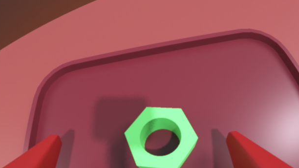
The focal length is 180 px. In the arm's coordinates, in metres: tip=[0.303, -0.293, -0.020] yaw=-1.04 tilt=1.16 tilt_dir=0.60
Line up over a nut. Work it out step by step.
Nut: pixel (153, 124)
Going straight down, the gripper lands at: (149, 153)
Gap right in the picture ≈ 0.004 m
Gap up in the picture ≈ 0.016 m
Picture right, in the arm's axes = (cos(yaw), sin(yaw)) = (cos(-1.04), sin(-1.04)) = (0.506, -0.862)
Picture up, in the arm's axes = (-sin(yaw), cos(yaw)) = (0.862, 0.506)
Move = gap right · picture right + gap up · picture up = 0.004 · (0.506, -0.862) + 0.016 · (0.862, 0.506) = (0.016, 0.005) m
Target = tip + move = (0.303, -0.293) + (0.016, 0.005) = (0.319, -0.288) m
Distance to move = √(0.016² + 0.005²) = 0.017 m
Already lined up (within 0.02 m)? 0.017 < 0.02, so yes
